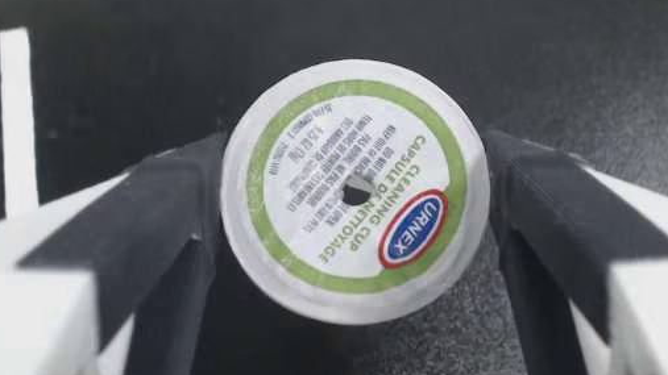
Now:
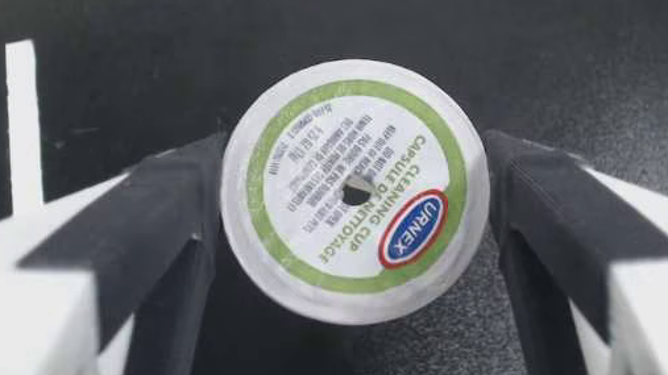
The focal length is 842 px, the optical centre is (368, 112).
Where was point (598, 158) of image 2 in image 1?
[598, 153]
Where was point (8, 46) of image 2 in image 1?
[2, 34]
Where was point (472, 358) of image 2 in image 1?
[468, 355]
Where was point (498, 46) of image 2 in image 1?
[498, 40]
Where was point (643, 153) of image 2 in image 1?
[643, 149]
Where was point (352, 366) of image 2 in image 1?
[348, 361]
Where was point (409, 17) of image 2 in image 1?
[408, 10]
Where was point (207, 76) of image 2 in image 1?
[204, 68]
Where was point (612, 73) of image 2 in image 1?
[612, 68]
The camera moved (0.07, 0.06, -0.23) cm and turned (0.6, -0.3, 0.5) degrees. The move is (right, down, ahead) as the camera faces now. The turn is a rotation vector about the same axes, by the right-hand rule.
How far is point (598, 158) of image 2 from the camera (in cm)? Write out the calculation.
In image 1: (598, 153)
Lens distortion: small
Corrected for the turn = (598, 153) rotated by (-0.6, 0.3, -0.5) degrees = (603, 160)
Shift in x = 603 - 598 = 5 px, too small to triangulate
Depth ≈ 24.4 cm
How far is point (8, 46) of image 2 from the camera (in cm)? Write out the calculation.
In image 1: (2, 34)
Lens distortion: small
Corrected for the turn = (2, 34) rotated by (-0.6, 0.3, -0.5) degrees = (7, 46)
Shift in x = 7 - 8 = -1 px, too small to triangulate
Depth ≈ 25.8 cm
